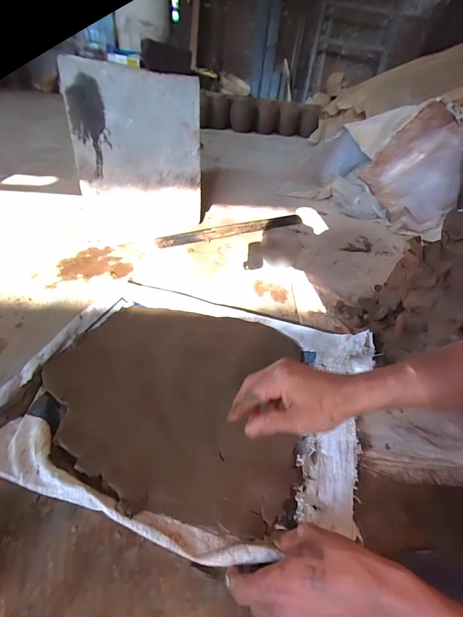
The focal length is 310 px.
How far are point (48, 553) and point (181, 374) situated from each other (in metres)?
0.27

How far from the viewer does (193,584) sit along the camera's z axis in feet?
1.05

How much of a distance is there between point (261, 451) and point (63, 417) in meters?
0.28

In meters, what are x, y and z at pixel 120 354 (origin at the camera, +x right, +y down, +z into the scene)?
(-0.198, 0.082, 0.548)

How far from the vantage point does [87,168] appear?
34.02 inches

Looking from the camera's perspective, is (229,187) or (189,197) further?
(229,187)

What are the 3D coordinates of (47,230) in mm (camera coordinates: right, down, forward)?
(-666, -282, 1114)

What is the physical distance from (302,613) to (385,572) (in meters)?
0.08

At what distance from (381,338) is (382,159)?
1063 millimetres

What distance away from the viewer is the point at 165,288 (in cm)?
73.5

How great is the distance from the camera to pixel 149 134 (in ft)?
2.75

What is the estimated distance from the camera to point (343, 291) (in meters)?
0.83

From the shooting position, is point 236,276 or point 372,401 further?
point 236,276

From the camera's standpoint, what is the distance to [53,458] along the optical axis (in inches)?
15.19

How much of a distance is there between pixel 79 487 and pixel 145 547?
0.337ft

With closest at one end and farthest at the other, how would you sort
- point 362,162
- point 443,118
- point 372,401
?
point 372,401 < point 443,118 < point 362,162

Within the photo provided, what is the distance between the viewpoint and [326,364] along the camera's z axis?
57.4 cm

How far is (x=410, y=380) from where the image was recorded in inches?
12.84

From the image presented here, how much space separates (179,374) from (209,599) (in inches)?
11.36

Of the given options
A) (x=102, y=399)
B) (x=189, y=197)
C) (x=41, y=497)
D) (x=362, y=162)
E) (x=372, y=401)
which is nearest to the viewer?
(x=372, y=401)

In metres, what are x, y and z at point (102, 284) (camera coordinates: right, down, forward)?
(-0.308, -0.058, 0.733)

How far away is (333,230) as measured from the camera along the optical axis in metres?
1.18

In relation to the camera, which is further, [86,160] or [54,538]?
[86,160]
